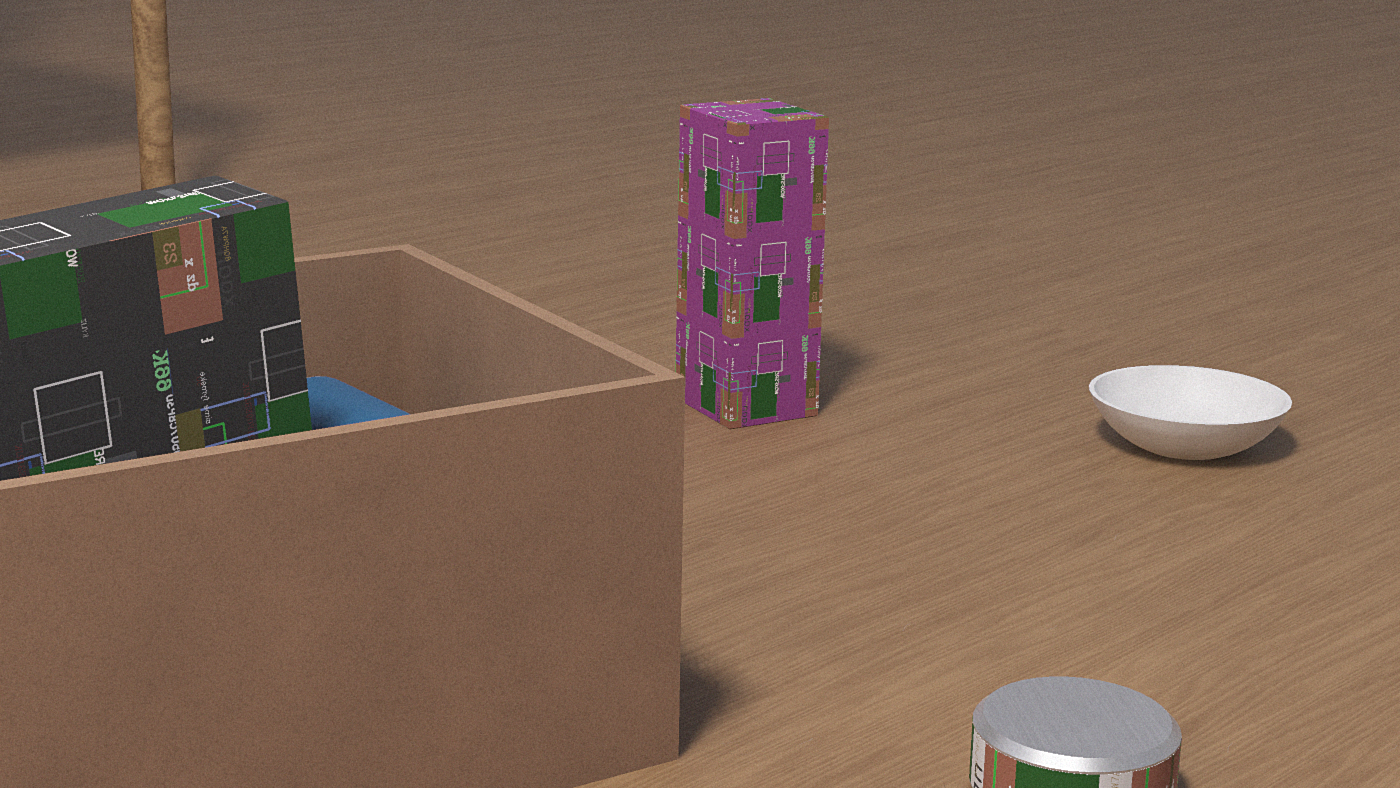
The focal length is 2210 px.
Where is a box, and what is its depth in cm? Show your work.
Position in the image: (751, 259)
Endpoints: (749, 425), (754, 99)
Size in pixels = sqrt((754 - 749)^2 + (425 - 99)^2) = 326 px
Actual size ≈ 20.2 cm
Distance from the camera = focal length * actual size / size in pixels = 2210 * 20.2 / 326 = 136.9 cm
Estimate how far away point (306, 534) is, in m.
0.81
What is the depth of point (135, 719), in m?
0.80
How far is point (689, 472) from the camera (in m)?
1.29
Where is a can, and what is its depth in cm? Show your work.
Position in the image: (1072, 737)
Endpoints: (972, 732), (1180, 732)
Size in pixels = 1180 - 972 = 208 px
Actual size ≈ 8.4 cm
Distance from the camera = focal length * actual size / size in pixels = 2210 * 8.4 / 208 = 89.2 cm
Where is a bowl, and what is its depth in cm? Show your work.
Position in the image: (1189, 404)
Endpoints: (1094, 402), (1279, 423)
Size in pixels = sqrt((1279 - 1094)^2 + (423 - 402)^2) = 186 px
Actual size ≈ 10.8 cm
Distance from the camera = focal length * actual size / size in pixels = 2210 * 10.8 / 186 = 128.3 cm
